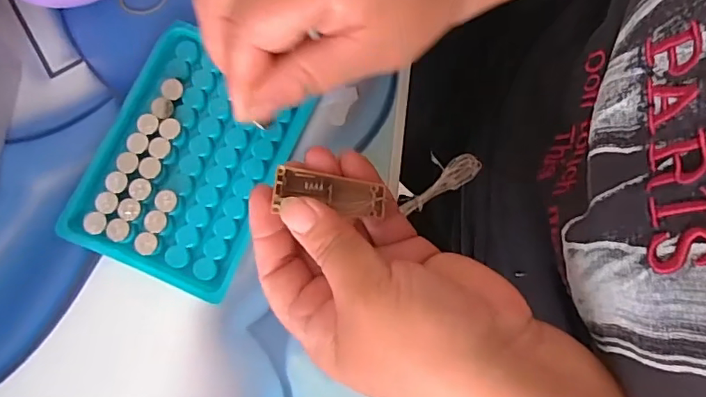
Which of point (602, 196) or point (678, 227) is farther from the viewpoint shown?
point (602, 196)

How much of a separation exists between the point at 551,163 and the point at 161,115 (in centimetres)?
20.2

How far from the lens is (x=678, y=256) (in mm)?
173

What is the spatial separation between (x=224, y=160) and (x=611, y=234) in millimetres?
186

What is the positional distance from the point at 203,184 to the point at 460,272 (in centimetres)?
14.0

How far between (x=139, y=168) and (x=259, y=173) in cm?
6.2

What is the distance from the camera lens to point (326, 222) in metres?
0.214

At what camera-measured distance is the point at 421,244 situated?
24.6 cm

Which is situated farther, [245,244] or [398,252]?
[245,244]

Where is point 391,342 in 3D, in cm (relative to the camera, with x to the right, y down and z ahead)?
(1.4, 5.1, 18.6)

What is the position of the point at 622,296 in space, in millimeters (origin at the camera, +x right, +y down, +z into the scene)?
(97, 35, 191)

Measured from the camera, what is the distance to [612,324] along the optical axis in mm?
196

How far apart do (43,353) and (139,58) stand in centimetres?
16.4

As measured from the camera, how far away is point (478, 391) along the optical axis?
180mm

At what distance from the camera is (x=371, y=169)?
0.786 ft

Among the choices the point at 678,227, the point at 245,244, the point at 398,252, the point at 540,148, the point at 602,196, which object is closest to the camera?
the point at 678,227

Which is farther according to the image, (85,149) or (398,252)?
(85,149)

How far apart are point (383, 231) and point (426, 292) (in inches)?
2.19

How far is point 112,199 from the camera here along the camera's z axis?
26.1cm

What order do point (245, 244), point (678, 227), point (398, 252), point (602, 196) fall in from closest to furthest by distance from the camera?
point (678, 227)
point (602, 196)
point (398, 252)
point (245, 244)

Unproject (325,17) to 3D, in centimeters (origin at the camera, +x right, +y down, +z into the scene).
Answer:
(-1.0, -6.7, 19.1)

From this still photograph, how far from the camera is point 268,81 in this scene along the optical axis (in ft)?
0.679

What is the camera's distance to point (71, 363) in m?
0.254
